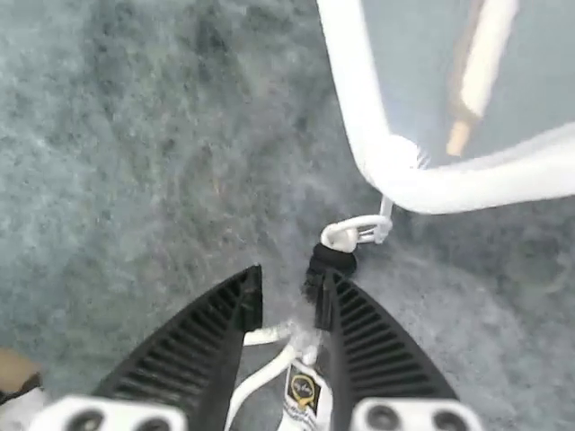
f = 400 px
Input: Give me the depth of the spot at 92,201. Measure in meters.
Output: Looks like 0.163 m.
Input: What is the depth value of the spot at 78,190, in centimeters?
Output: It's 16.3 cm away.
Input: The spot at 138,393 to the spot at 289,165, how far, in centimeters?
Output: ~9.6 cm
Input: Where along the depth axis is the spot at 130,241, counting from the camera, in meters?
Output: It's 0.165 m away.
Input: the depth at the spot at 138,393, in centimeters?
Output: It's 8.2 cm away.
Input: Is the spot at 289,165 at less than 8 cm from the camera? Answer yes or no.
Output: no
